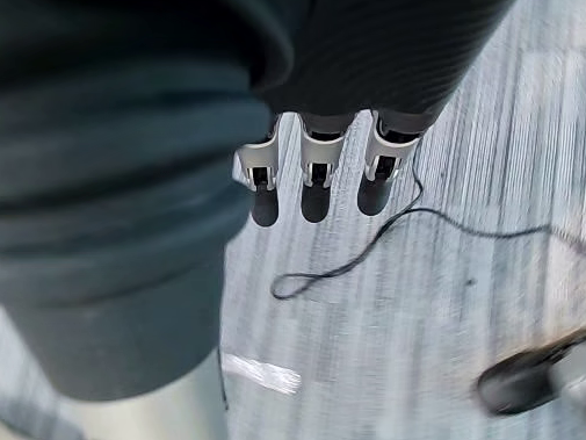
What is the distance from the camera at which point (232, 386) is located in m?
0.611

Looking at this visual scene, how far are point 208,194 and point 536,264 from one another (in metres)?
0.577

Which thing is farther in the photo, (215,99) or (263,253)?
(263,253)

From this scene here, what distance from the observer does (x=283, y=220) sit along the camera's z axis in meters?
0.661

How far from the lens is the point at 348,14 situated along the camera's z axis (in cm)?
5.4

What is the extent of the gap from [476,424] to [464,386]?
51 mm

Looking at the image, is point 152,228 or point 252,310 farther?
point 252,310

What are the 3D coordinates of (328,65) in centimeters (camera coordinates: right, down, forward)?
(0.6, -2.8, 6.6)

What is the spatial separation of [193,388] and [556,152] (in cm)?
63.1

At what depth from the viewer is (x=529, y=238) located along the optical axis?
51.0 cm

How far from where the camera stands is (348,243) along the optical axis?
1.959 feet

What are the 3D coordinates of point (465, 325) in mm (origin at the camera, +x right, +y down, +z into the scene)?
(253, 155, 505)

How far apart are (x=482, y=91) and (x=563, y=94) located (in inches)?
4.37

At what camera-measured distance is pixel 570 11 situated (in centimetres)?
56.5

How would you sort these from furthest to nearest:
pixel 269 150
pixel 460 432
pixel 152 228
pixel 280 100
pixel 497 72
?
1. pixel 497 72
2. pixel 460 432
3. pixel 269 150
4. pixel 280 100
5. pixel 152 228

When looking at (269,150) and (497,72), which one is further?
(497,72)

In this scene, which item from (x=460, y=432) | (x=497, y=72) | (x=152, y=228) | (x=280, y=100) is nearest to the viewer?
(x=152, y=228)

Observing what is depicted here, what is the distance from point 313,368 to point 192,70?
58.1 centimetres

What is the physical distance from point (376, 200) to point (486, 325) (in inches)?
16.69

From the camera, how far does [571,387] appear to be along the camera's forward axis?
0.392 metres

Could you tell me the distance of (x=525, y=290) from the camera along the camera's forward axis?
19.45 inches

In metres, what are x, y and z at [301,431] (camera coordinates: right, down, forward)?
(0.013, 0.340, 0.541)

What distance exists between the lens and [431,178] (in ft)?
1.901
